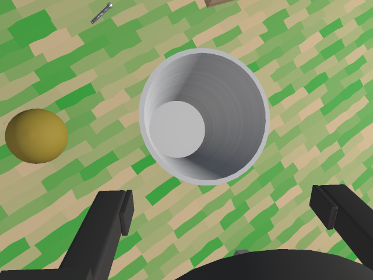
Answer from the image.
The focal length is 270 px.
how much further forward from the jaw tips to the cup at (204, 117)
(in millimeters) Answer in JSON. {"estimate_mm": 138}
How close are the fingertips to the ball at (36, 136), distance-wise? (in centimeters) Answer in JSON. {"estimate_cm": 13.4}
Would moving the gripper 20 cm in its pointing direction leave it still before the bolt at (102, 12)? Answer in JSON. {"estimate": false}
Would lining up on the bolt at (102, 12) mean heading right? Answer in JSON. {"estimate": false}
